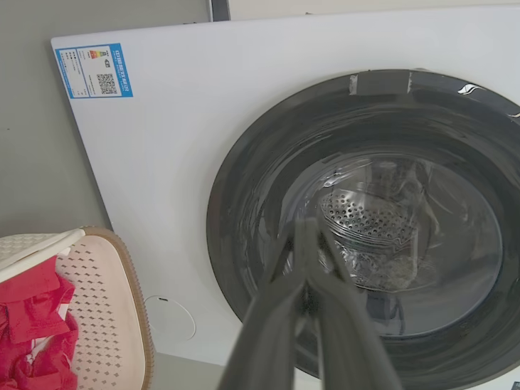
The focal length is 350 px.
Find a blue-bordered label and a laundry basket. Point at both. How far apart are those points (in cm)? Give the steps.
Blue-bordered label: pixel (91, 65), depth: about 45.1 cm
Laundry basket: pixel (97, 246), depth: about 44.0 cm
Offset across the image: about 24.1 cm
Depth offset = 45.1 - 44.0 = 1.1 cm
Distance = sqrt(offset across the image^2 + depth offset^2) = sqrt(24.1^2 + 1.1^2) = 24.1 cm
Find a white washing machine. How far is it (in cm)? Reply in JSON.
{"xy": [499, 138], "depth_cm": 38.8}
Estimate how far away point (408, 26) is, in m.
0.38
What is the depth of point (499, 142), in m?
0.39
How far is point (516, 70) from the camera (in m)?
0.38
